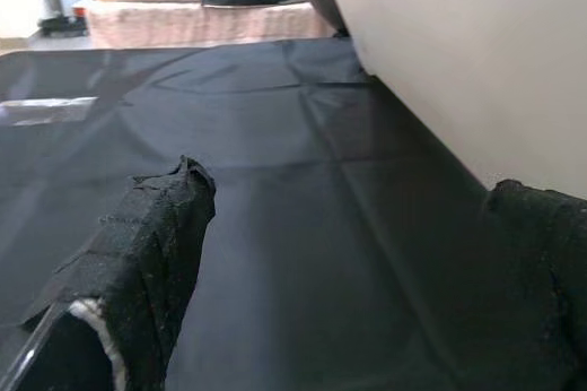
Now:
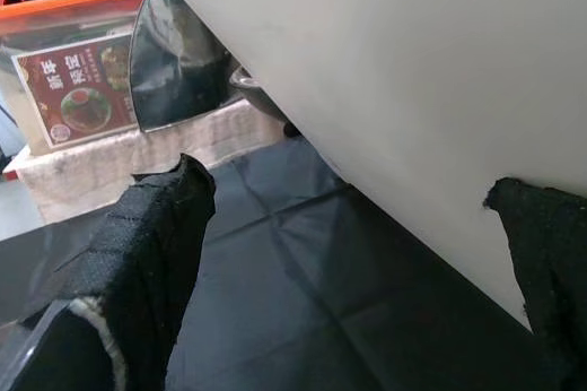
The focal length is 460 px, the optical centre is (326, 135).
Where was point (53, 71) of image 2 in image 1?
out of view
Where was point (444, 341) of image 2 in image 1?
[422, 193]
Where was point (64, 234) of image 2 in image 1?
[121, 59]
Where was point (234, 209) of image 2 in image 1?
[272, 74]
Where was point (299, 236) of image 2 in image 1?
[323, 104]
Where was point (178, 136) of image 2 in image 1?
[234, 19]
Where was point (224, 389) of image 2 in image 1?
[234, 177]
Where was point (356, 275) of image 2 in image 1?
[364, 138]
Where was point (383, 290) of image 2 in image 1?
[383, 153]
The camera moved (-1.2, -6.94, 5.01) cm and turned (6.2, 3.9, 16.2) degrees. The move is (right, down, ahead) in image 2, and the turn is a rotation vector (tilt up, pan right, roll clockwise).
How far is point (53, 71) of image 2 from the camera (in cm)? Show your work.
Same point in image 1: out of view, so can't triangulate
Depth ≈ 85.6 cm
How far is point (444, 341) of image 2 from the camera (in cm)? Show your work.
Same point in image 1: (422, 193)
Lens distortion: small
Corrected for the turn = (422, 193) rotated by (-6.2, -3.9, -16.2) degrees = (411, 218)
Parallax in y = 218 - 341 = -123 px
Pixels from centre = 218 - 135 = 83 px
Depth = (focal length × move down - pixels from centre × move ahead) / parallax = (460 × (-6.94) - 83 × 5.01) / (-123) = (-3192.4 - 415.83) / (-123) = -3608.23 / (-123) = 29.3 cm
